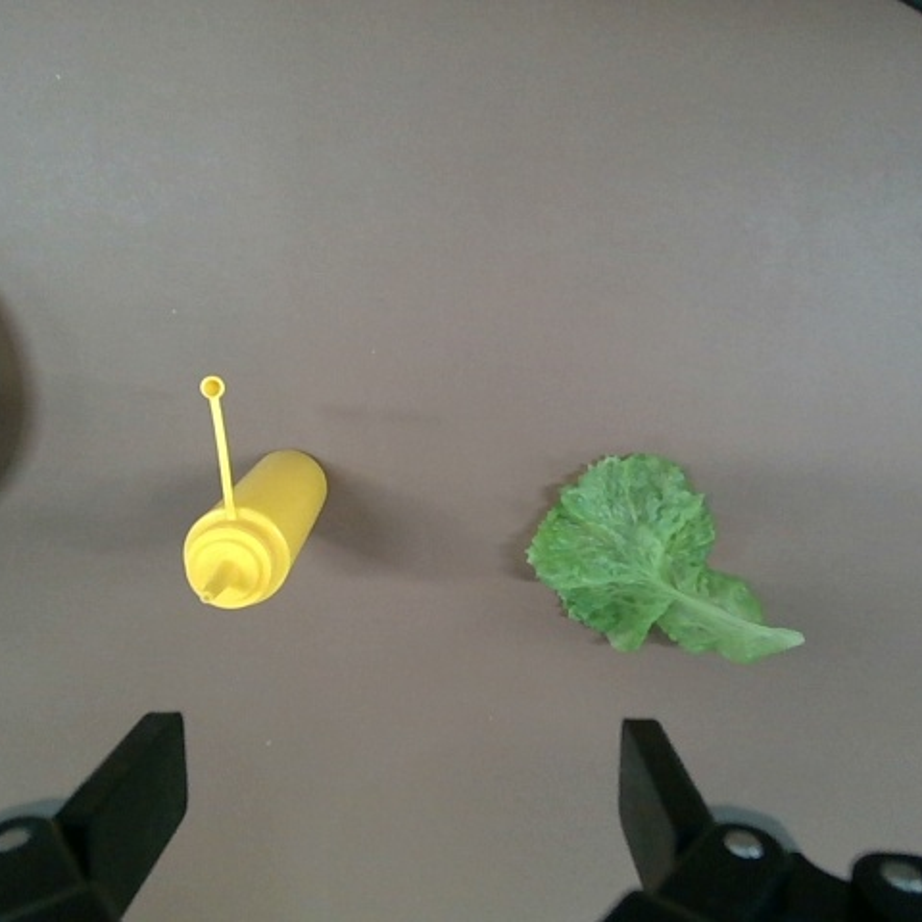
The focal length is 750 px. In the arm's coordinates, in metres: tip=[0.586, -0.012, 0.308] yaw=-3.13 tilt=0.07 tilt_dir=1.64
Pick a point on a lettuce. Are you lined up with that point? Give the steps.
Lettuce: at (646, 556)
Going straight down, the gripper lands at: (433, 471)
Offset right in the picture ≈ 0.129 m
Offset up in the picture ≈ -0.051 m
Picture right, in the arm's axes = (cos(yaw), sin(yaw)) = (cos(-3.13), sin(-3.13)) = (-1.000, -0.012)
Picture up, in the arm's axes = (-sin(yaw), cos(yaw)) = (0.012, -1.000)
Move = offset right * picture right + offset up * picture up = 0.129 * (-1.000, -0.012) + (-0.051) * (0.012, -1.000) = (-0.130, 0.049) m
Target = tip + move = (0.586, -0.012) + (-0.130, 0.049) = (0.456, 0.037) m
Length of the move = sqrt((-0.130)^2 + 0.049^2) = 0.139 m
Lined up (within 0.02 m)? 0.139 >= 0.02, so no
